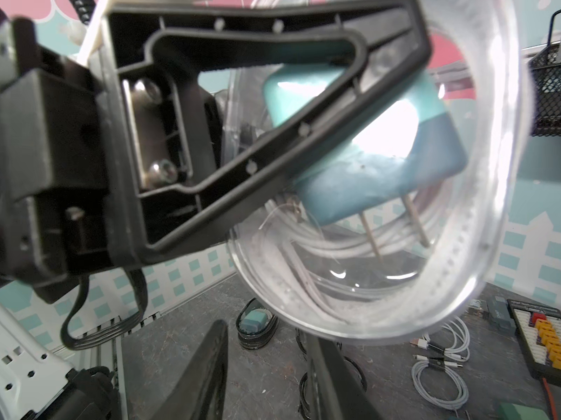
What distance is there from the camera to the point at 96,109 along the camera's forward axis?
6.2 centimetres

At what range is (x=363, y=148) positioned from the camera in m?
0.062

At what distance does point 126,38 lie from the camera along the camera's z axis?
0.198 ft

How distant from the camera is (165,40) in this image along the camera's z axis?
0.058m

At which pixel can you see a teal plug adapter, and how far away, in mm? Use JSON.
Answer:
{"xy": [380, 156], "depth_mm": 62}

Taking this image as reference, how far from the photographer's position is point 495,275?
22.96 inches

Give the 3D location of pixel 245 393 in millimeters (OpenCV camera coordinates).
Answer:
(-61, 292, 406)

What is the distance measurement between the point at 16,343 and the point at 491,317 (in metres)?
0.731

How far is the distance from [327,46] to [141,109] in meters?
0.050

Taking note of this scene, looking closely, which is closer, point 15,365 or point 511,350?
point 15,365

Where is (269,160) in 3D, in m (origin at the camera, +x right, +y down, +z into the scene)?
(-0.003, -0.012, 0.061)

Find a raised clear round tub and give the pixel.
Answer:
[471,254]

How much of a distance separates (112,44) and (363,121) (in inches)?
2.70

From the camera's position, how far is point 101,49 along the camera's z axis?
0.196 ft

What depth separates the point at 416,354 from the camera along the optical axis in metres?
0.438

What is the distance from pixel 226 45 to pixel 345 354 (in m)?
0.502

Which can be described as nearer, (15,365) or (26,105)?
(26,105)

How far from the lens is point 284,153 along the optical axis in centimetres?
6.0
